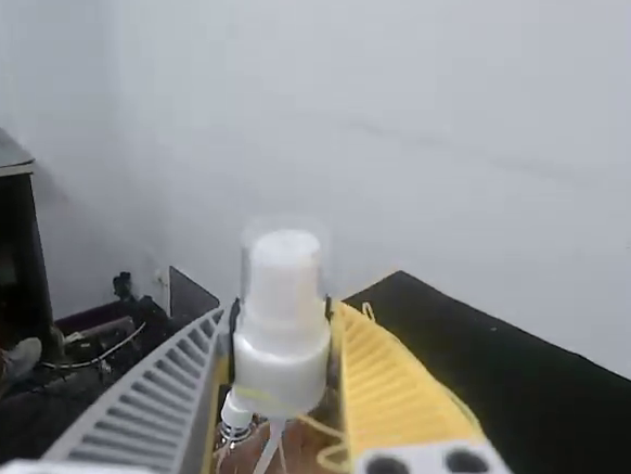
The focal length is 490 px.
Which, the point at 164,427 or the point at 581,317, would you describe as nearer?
the point at 164,427

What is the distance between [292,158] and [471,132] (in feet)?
1.213

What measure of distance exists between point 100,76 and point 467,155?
3.770 feet

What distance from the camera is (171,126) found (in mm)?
1213

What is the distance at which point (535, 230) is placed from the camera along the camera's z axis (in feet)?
2.145

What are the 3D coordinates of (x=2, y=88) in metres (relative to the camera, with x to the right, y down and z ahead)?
(-0.884, -0.420, 1.364)

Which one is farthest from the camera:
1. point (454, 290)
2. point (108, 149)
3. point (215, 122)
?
point (108, 149)

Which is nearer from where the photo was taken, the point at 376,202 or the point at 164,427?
the point at 164,427

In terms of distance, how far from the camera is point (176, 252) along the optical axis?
1.400m

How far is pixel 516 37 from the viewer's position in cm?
59.4

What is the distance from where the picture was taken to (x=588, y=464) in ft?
1.736

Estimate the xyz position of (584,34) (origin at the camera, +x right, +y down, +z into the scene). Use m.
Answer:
(0.294, -0.222, 0.544)

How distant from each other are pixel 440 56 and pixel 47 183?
1.291m

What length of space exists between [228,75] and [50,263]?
1003 mm

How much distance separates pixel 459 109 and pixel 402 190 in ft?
0.516

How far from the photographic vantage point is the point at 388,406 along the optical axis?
93mm

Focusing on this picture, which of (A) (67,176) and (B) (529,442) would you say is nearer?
(B) (529,442)

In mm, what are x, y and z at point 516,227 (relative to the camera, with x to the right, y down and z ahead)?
(269, -13, 670)

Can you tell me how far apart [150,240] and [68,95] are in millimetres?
480

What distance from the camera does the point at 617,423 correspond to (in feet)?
1.909

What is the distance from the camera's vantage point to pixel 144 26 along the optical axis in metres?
1.167

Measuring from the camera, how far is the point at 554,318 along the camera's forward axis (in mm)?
672

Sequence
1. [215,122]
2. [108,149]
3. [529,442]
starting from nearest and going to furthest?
[529,442], [215,122], [108,149]
